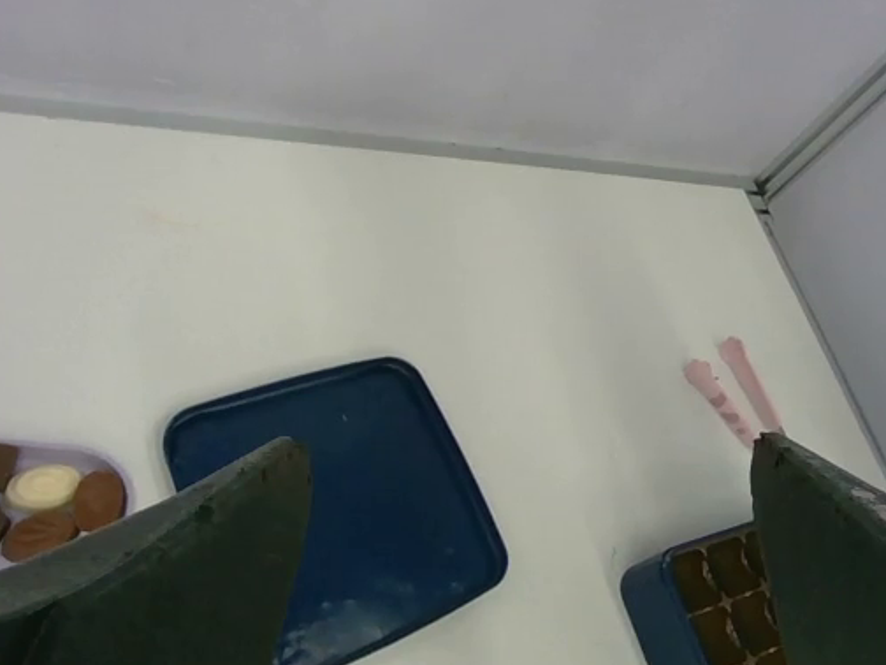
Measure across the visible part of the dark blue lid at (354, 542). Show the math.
Physical size ≈ 18.9 cm
Edges: (276, 383), (401, 637)
Size in pixels = sqrt((401 - 276)^2 + (637 - 383)^2) = 283 px
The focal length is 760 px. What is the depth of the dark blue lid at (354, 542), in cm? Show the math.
Distance = focal length * physical size / size in pixels = 760 * 18.9 / 283 = 50.8 cm
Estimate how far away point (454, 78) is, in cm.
67.2
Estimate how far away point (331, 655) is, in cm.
45.6
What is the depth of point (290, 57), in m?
0.598
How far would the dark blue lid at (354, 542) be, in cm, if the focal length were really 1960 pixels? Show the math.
Distance = focal length * physical size / size in pixels = 1960 * 18.9 / 283 = 130.9 cm
